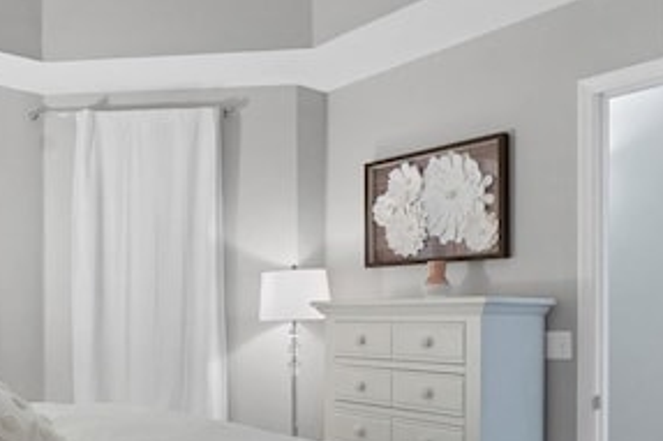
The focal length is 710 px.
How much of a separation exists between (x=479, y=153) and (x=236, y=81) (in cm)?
144

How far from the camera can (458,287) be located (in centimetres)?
336

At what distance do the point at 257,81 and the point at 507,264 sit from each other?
5.61ft

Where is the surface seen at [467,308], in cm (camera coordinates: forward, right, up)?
(268, 49, -33)

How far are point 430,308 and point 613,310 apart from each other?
1819mm

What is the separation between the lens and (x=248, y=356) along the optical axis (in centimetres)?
387

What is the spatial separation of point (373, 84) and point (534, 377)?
1.78 m

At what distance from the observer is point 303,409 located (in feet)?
12.6

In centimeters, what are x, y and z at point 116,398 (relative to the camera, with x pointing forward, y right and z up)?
(370, -118, -97)

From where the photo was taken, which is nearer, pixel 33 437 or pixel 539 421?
pixel 33 437

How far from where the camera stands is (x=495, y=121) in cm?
333

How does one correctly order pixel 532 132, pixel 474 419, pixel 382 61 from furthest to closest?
pixel 382 61 → pixel 532 132 → pixel 474 419

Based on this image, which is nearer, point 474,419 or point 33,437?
point 33,437

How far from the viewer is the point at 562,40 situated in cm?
314

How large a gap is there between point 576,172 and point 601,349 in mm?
715

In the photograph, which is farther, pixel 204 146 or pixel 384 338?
pixel 204 146

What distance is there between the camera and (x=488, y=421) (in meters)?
2.65

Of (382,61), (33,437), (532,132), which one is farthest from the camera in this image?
(382,61)

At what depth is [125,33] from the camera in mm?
3684

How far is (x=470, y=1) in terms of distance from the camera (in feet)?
10.5

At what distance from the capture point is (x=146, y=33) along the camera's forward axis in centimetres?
368

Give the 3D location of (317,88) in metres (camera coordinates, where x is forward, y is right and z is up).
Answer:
(4.11, -0.10, 0.71)

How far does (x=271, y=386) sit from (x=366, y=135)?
4.75ft
